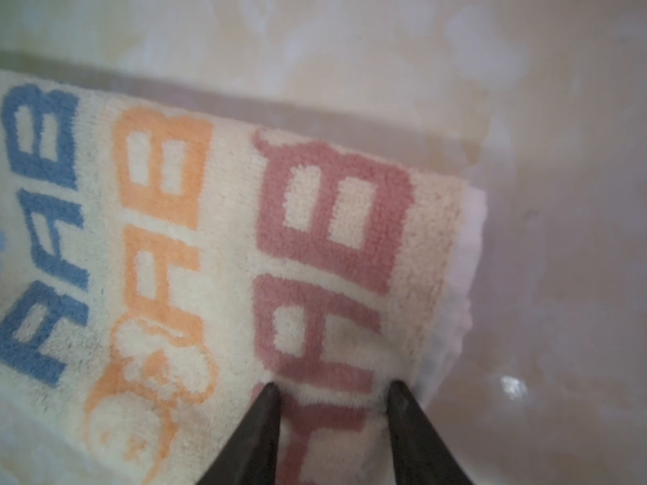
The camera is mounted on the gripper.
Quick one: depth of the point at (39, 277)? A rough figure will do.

Approximately 12 cm.

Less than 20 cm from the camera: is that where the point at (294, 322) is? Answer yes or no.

Yes.

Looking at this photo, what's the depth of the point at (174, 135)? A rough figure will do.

Approximately 9 cm.

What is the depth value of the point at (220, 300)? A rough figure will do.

Approximately 10 cm.

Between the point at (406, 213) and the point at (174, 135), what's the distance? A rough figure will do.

Approximately 7 cm.

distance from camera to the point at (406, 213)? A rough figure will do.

Approximately 7 cm.

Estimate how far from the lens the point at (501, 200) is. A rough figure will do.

Approximately 8 cm.

